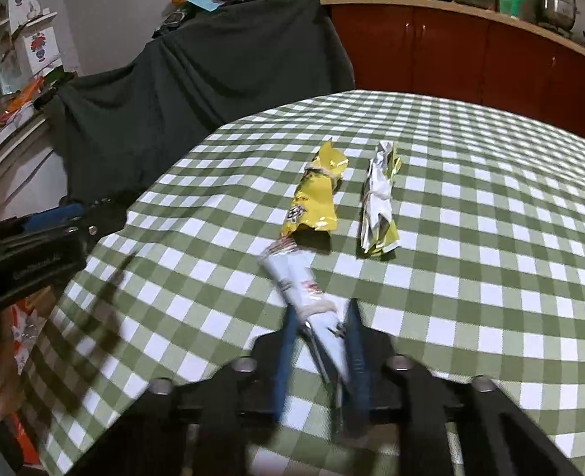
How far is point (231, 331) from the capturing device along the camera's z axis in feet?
0.454

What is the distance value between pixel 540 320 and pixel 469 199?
103 mm

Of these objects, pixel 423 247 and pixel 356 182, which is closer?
pixel 423 247

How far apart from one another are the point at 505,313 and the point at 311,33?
4.194 ft

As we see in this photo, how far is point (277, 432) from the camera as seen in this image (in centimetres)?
10.0

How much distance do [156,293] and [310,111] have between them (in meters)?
0.295

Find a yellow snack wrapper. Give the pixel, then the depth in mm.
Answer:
[315,196], 174 mm

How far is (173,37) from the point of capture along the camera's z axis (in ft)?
3.618

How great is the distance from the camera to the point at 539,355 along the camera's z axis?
9.1cm

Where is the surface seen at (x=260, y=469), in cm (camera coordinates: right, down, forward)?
(-1.7, 9.9, 8.8)

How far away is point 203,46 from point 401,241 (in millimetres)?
1464

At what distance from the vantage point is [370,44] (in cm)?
94.7

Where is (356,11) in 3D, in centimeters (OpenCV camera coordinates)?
(23.5, -95.3, 85.5)

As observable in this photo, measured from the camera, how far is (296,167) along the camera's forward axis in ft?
0.745

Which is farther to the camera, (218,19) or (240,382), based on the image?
(218,19)

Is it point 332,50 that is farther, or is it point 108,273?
point 332,50

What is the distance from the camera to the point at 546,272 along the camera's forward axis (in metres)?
0.120

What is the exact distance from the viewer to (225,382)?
0.071 meters

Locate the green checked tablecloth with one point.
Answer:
(497, 255)

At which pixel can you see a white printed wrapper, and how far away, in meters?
(300,287), 0.136 meters
